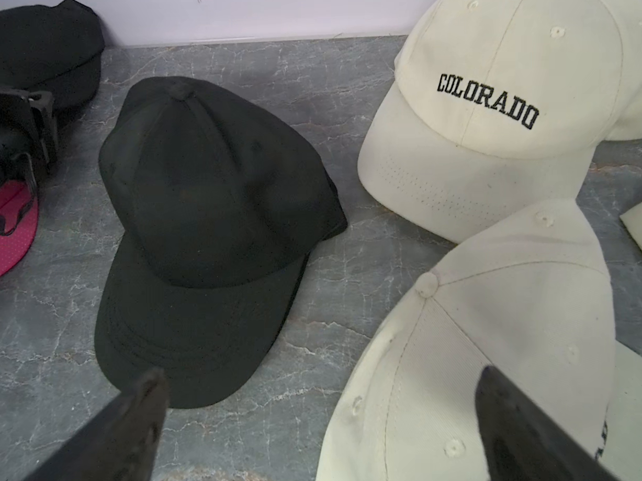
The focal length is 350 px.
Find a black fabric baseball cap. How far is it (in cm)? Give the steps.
Pixel: (218, 184)
Endpoints: (118, 387), (263, 109)
Span in the image = √((263 - 118)² + (387 - 109)²) = 314 px
True span ≈ 22.6 cm
Distance from the camera = focal length × true span / span in the image = 350 × 22.6 / 314 = 25.2 cm
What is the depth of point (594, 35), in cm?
22.4
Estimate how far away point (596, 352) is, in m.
0.157
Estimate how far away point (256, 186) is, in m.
0.251
